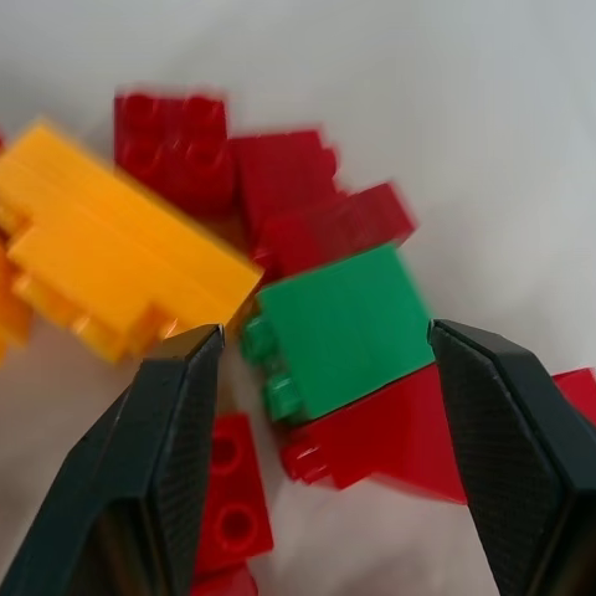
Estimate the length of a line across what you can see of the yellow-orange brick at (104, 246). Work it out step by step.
Physical span ≈ 3.7 cm
Opposite edges: (53, 320), (145, 189)
Span in the image = √((145 − 53)² + (320 − 189)²) = 160 px
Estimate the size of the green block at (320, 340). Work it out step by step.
Physical span ≈ 4.2 cm
Opposite edges: (261, 365), (420, 299)
Span in the image = √((420 − 261)² + (365 − 299)²) = 172 px
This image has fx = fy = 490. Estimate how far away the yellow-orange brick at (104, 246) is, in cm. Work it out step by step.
Depth = focal length × physical span ÷ span in the image = 490 × 3.7 ÷ 160 = 11.3 cm
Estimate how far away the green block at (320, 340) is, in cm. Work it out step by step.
Depth = focal length × physical span ÷ span in the image = 490 × 4.2 ÷ 172 = 12.0 cm
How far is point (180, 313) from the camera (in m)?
0.107
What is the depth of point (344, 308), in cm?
11.7
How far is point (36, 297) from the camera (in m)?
0.108
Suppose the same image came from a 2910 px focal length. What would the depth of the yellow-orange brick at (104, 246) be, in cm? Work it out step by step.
Depth = focal length × physical span ÷ span in the image = 2910 × 3.7 ÷ 160 = 67.3 cm
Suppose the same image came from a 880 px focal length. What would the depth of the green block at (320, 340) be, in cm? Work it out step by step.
Depth = focal length × physical span ÷ span in the image = 880 × 4.2 ÷ 172 = 21.5 cm
